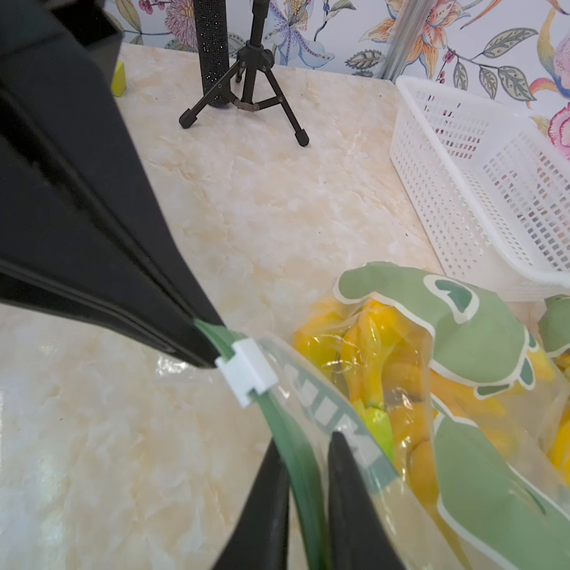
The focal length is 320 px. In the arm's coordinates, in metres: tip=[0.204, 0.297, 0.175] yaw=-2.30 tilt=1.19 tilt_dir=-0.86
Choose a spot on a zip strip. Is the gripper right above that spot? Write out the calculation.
Zip strip: at (281, 420)
Going straight down, the gripper lands at: (315, 454)
Error right in the picture ≈ -0.014 m
Error up in the picture ≈ 0.004 m
Picture right, in the arm's axes = (cos(yaw), sin(yaw)) = (cos(-2.30), sin(-2.30)) = (-0.666, -0.746)
Picture up, in the arm's axes = (-sin(yaw), cos(yaw)) = (0.746, -0.666)
Move = error right × picture right + error up × picture up = -0.014 × (-0.666, -0.746) + 0.004 × (0.746, -0.666) = (0.012, 0.008) m
Goal = tip + move = (0.204, 0.297) + (0.012, 0.008) = (0.216, 0.305) m
Length of the move = √(0.012² + 0.008²) = 0.014 m
Lined up (within 0.02 m)? 0.014 < 0.02, so yes
